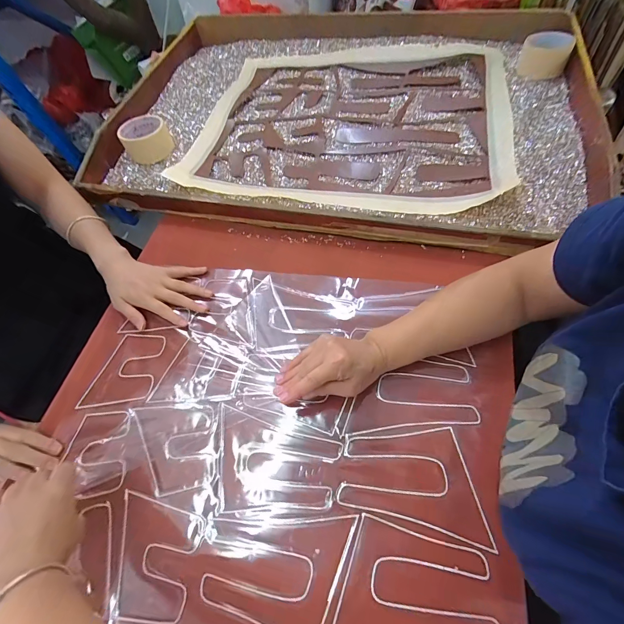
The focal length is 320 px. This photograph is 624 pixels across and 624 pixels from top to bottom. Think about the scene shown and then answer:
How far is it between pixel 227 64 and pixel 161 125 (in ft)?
1.061

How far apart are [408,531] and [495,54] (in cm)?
89.1

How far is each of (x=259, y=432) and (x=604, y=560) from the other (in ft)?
1.056

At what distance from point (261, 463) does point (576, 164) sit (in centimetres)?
66.1

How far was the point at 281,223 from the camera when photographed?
21.75 inches

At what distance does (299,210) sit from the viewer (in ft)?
1.721

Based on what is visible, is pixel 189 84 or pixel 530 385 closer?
pixel 530 385

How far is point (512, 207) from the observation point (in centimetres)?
50.4

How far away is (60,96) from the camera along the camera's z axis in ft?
4.942

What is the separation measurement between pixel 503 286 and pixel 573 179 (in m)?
0.303

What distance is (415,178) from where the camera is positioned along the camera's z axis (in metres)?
0.570

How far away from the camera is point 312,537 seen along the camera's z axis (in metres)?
0.353

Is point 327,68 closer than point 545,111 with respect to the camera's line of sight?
No

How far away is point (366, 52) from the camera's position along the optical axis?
72.8 centimetres

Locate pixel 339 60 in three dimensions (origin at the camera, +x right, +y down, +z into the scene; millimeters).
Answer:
(65, -596, 756)

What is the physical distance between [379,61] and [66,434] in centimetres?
91.1

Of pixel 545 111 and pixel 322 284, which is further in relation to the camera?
pixel 545 111

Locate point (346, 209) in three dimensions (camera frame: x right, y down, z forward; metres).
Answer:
(0.057, -0.171, 0.534)

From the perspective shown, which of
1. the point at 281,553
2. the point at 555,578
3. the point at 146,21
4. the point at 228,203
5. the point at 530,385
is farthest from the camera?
the point at 146,21

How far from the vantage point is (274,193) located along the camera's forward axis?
0.565m

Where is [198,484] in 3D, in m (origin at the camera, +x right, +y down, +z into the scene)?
(-0.134, 0.203, 0.390)

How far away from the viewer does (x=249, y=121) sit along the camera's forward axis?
2.294ft

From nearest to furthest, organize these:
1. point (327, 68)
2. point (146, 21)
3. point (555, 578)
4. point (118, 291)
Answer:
point (555, 578) < point (118, 291) < point (327, 68) < point (146, 21)
